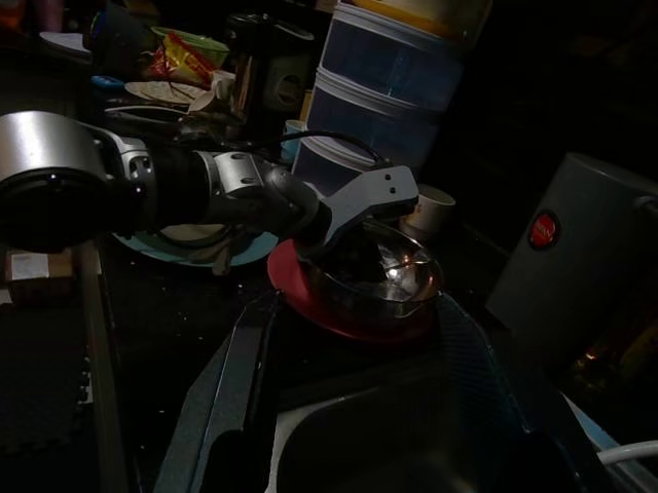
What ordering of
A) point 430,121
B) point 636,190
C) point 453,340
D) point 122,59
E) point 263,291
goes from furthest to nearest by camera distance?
point 122,59
point 430,121
point 263,291
point 636,190
point 453,340

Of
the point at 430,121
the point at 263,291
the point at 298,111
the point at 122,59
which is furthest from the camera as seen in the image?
the point at 122,59

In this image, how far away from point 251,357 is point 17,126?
0.235 metres

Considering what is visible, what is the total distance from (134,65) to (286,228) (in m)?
0.996

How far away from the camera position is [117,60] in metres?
1.097

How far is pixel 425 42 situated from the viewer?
61.3cm

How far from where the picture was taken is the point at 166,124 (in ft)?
2.836

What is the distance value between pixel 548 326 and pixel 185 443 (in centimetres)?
49.8

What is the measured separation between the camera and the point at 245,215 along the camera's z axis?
347 millimetres

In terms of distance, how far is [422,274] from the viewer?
0.487 metres

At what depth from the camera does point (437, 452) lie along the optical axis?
0.552 meters

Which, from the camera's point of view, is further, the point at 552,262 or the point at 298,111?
the point at 298,111

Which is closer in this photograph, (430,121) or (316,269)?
(316,269)

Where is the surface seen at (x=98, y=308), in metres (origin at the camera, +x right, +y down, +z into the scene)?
(-0.225, 0.066, 0.407)

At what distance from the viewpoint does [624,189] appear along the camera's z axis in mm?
396

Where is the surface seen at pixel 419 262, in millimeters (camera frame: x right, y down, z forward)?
(111, 26, 501)

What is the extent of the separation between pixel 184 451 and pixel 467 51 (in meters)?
0.709

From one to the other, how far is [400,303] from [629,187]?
245 mm

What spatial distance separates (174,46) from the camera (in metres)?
1.168

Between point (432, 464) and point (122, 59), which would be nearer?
point (432, 464)

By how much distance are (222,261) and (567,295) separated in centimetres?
39.0

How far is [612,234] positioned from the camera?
0.412m

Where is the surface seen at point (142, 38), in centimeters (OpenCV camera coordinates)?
(-50.2, -55.0, 112.2)
